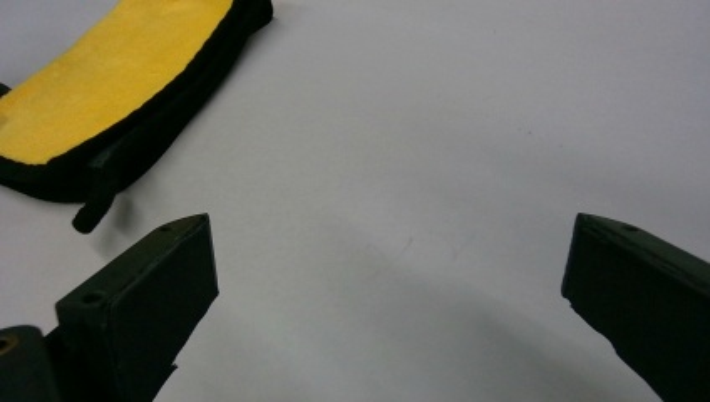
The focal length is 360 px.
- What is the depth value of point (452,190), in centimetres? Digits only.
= 16
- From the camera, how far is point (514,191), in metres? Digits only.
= 0.16
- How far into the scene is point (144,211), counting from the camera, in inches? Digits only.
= 7
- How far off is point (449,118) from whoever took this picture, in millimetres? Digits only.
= 189
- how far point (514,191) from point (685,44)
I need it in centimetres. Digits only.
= 14
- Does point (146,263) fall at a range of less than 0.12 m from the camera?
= Yes.
